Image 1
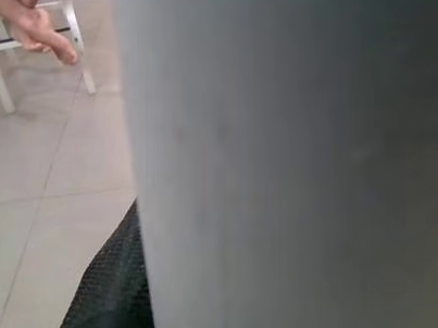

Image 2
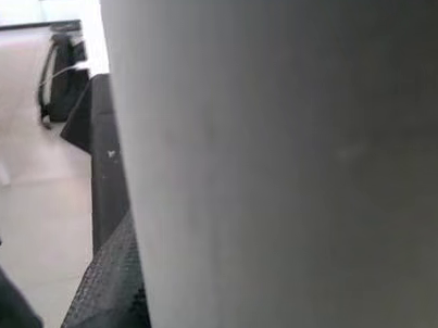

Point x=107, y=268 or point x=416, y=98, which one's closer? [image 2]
point x=416, y=98
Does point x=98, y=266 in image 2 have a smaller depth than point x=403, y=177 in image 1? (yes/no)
No
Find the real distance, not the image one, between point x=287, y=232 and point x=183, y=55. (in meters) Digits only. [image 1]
0.025
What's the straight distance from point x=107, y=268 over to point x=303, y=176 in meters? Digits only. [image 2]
0.038
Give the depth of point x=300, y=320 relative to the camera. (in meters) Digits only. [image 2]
0.063
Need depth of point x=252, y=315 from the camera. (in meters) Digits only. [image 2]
0.064
